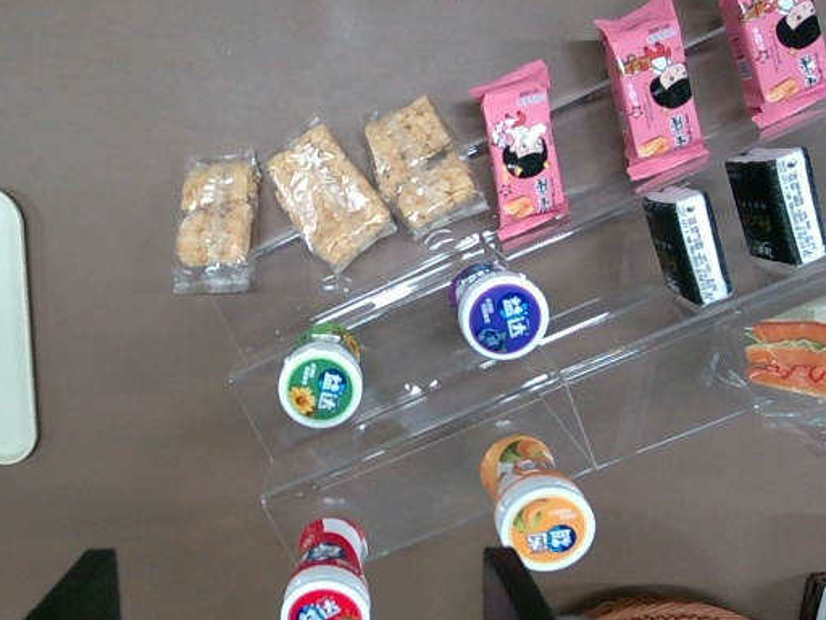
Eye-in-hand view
> Hauling the blue-lidded bottle located at [500, 312] over to the green gum, which side of the blue-lidded bottle located at [500, 312] is the leading side, left or right?
left
> If this photo were rotated 90 degrees counterclockwise, would the blue-lidded bottle located at [500, 312] end up above or below the green gum?
above
